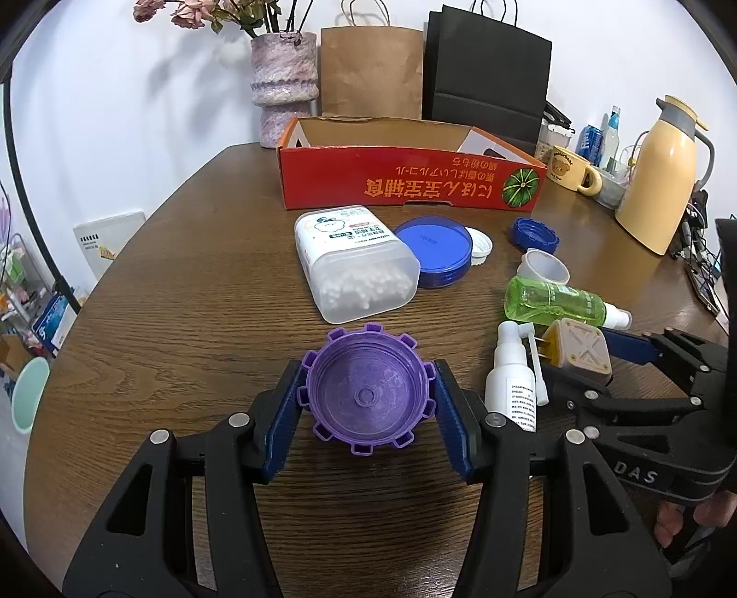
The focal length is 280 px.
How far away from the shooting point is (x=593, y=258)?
0.871 feet

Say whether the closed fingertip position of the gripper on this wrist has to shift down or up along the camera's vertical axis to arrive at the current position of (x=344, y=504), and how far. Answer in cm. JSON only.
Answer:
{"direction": "down", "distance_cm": 6.1}

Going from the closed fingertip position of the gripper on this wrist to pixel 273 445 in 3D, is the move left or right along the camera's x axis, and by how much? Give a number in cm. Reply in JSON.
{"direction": "left", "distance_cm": 2.6}

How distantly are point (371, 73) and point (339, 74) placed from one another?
0.206 ft

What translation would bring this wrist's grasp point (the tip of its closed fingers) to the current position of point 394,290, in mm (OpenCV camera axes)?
(18, -35, 46)

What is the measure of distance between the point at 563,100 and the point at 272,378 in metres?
0.859

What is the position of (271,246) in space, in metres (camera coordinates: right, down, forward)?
(-0.084, -0.040, 0.238)

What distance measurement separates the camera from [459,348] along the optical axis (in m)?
0.168

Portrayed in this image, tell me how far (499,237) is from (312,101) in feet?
1.585

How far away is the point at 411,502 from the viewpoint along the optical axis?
102 mm

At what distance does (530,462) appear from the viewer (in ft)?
0.192

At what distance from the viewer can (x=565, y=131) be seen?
44.5 cm

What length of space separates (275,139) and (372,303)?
44.7cm

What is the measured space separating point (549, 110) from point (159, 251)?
2.397ft

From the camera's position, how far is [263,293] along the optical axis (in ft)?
0.640

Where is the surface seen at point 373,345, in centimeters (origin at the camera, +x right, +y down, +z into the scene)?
(0.3, 2.2, 11.5)

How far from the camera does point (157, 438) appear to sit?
0.057 meters

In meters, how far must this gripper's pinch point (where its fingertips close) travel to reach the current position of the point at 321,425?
0.041

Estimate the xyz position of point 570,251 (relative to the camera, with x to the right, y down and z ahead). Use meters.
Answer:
(0.241, -0.047, 0.269)

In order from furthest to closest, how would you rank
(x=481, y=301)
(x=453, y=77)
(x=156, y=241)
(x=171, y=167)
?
(x=171, y=167) → (x=453, y=77) → (x=156, y=241) → (x=481, y=301)

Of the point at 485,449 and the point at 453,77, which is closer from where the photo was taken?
the point at 485,449

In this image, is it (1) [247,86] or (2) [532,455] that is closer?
(2) [532,455]

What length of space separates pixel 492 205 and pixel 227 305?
0.310 metres

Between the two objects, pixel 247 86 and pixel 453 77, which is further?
pixel 247 86

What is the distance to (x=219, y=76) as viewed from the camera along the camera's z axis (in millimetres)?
426

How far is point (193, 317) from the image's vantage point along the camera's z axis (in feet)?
0.571

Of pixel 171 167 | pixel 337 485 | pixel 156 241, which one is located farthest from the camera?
pixel 171 167
